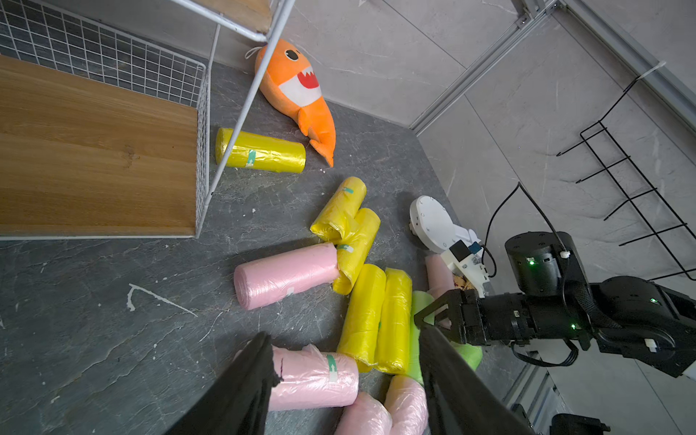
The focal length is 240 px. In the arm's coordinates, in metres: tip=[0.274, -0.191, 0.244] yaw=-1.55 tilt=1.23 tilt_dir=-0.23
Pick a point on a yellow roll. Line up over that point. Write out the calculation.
Yellow roll: at (361, 325)
Where the gripper would land: (217, 391)
Error right in the image ~ 0.149 m
Error up in the image ~ 0.070 m
Image right, in the arm's axes = (cos(yaw), sin(yaw)) = (cos(-1.55), sin(-1.55)) = (0.021, -1.000)
Image up, in the arm's axes = (-sin(yaw), cos(yaw)) = (1.000, 0.021)
Move = error right * image right + error up * image up = 0.149 * (0.021, -1.000) + 0.070 * (1.000, 0.021) = (0.073, -0.148) m
Goal = tip + move = (0.274, -0.191) + (0.073, -0.148) = (0.347, -0.339) m
Length of the move = sqrt(0.073**2 + (-0.148)**2) = 0.165 m
Lined up already (within 0.02 m)? 0.165 >= 0.02, so no
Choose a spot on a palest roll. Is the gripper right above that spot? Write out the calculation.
Palest roll: at (317, 375)
Where the gripper would land: (217, 391)
Error right in the image ~ 0.087 m
Error up in the image ~ 0.013 m
Image right, in the arm's axes = (cos(yaw), sin(yaw)) = (cos(-1.55), sin(-1.55)) = (0.021, -1.000)
Image up, in the arm's axes = (-sin(yaw), cos(yaw)) = (1.000, 0.021)
Move = error right * image right + error up * image up = 0.087 * (0.021, -1.000) + 0.013 * (1.000, 0.021) = (0.015, -0.087) m
Goal = tip + move = (0.274, -0.191) + (0.015, -0.087) = (0.289, -0.278) m
Length of the move = sqrt(0.015**2 + (-0.087)**2) = 0.088 m
Lined up (within 0.02 m)? 0.088 >= 0.02, so no
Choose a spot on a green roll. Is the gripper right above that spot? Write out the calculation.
Green roll: at (421, 299)
Where the gripper would land: (217, 391)
Error right in the image ~ 0.276 m
Error up in the image ~ 0.124 m
Image right, in the arm's axes = (cos(yaw), sin(yaw)) = (cos(-1.55), sin(-1.55)) = (0.021, -1.000)
Image up, in the arm's axes = (-sin(yaw), cos(yaw)) = (1.000, 0.021)
Move = error right * image right + error up * image up = 0.276 * (0.021, -1.000) + 0.124 * (1.000, 0.021) = (0.130, -0.273) m
Goal = tip + move = (0.274, -0.191) + (0.130, -0.273) = (0.404, -0.464) m
Length of the move = sqrt(0.130**2 + (-0.273)**2) = 0.302 m
Lined up (within 0.02 m)? 0.302 >= 0.02, so no
